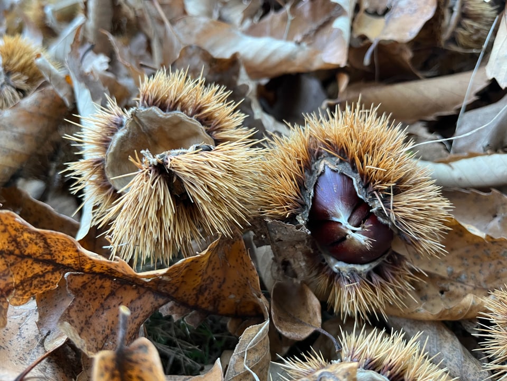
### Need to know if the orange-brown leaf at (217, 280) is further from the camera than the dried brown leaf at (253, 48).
nope

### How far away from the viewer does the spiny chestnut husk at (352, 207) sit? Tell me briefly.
Maybe 0.209 meters.

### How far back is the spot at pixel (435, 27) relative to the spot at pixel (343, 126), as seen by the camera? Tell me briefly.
Roughly 0.051 meters farther from the camera.

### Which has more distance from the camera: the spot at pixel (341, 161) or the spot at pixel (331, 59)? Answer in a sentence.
The spot at pixel (331, 59) is more distant.

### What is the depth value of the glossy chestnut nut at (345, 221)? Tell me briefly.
Maybe 0.204 meters.

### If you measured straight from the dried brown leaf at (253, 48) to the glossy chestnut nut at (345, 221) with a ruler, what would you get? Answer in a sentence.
It's about 0.097 meters.

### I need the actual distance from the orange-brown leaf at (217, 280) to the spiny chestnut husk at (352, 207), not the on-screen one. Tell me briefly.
Just about 0.051 meters.

